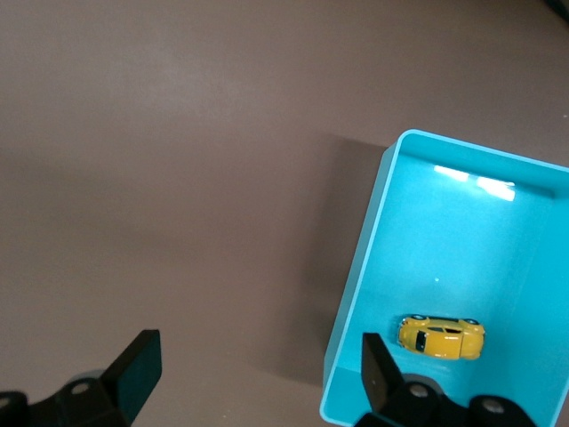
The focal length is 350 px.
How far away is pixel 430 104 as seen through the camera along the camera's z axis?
15.95 inches

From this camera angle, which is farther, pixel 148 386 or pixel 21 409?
pixel 148 386

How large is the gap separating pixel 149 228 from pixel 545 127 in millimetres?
498

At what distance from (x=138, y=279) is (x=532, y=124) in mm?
527

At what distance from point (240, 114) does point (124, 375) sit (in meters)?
0.35

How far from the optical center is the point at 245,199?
1.420 feet

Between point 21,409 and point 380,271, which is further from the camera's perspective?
point 380,271

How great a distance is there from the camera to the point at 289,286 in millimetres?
445

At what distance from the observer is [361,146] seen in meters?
0.42

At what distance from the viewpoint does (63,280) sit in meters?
0.46

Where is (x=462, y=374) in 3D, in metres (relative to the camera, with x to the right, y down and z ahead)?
(0.233, 0.211, 0.451)

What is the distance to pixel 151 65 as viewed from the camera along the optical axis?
416mm

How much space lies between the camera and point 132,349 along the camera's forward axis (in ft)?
0.43

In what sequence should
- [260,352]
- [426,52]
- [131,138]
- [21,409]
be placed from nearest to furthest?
[21,409] → [426,52] → [131,138] → [260,352]

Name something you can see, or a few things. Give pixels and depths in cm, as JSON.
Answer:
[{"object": "car", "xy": [442, 336], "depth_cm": 41.1}, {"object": "bin", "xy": [360, 268], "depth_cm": 35.2}]

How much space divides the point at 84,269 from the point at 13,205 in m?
0.12

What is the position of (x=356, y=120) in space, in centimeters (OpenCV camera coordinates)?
(8.5, -11.3, 41.2)

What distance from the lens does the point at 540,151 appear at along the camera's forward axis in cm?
40.6
